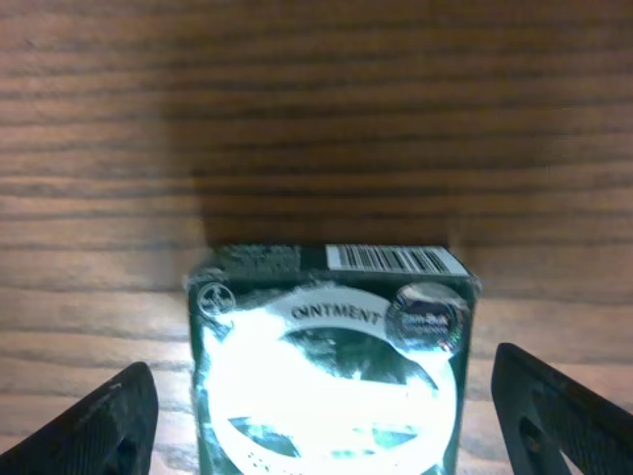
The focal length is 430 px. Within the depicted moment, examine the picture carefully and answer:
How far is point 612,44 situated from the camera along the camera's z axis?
101 millimetres

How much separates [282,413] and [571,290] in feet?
0.272

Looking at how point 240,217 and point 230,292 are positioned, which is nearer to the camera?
point 230,292

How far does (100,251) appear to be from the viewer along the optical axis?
0.114m

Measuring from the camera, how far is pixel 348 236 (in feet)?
0.369

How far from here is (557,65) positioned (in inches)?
4.00

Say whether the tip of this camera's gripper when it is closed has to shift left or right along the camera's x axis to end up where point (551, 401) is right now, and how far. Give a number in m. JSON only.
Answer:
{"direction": "right", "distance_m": 0.041}

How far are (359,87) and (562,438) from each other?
0.271 ft

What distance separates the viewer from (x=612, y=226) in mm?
111

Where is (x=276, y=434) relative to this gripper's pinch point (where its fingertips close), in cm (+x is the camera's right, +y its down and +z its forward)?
(-0.8, 1.0, 0.1)

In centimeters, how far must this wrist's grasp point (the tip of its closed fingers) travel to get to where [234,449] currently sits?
2.2

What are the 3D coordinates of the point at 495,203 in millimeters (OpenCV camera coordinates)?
(46, -9, 110)

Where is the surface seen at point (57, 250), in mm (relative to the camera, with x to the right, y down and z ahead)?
(-70, 3, 114)

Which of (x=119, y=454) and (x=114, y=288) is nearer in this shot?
(x=119, y=454)

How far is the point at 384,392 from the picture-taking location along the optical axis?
0.094 m

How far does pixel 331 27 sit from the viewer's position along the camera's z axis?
0.328ft

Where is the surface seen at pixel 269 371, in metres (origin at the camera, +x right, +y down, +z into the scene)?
(-0.010, 0.029, 0.093)

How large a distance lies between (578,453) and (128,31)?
12.4 cm

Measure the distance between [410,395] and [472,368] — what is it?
36 millimetres

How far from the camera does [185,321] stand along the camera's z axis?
119mm

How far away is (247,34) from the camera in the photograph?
0.330ft

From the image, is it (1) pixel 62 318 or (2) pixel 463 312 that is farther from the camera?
(1) pixel 62 318

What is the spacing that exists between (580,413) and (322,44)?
0.090 meters

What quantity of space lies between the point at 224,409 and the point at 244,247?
0.039 meters

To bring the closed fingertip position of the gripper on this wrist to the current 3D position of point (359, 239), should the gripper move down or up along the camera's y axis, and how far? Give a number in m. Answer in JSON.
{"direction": "up", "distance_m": 0.034}
